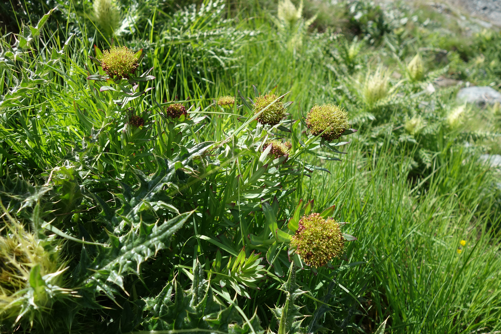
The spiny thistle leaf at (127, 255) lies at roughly 32.2 cm from the camera.
